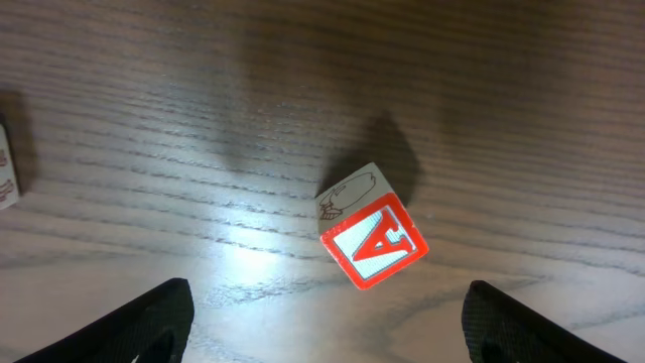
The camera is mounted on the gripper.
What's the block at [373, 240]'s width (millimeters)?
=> 30 mm
